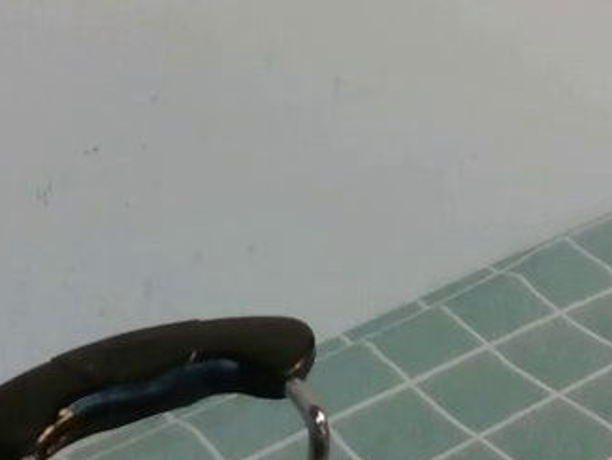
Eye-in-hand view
Please determine how far apart the point at <206, 83> and the point at <464, 108> are. Report lengths in cm.
Answer:
14.2 cm
Figure out whether the point at <464, 108> or the point at <206, 83> is nearer the camera.
Answer:
the point at <206, 83>
what is distance of the point at <488, 389> to the camera
Report lengths in cm.
Answer:
53.1 cm
Range to the point at <211, 48>? Report lengths in cm.
Answer:
41.4 cm
How far away from the viewer does the point at <381, 29> sit? Report lengths in cm.
Answer:
46.2 cm
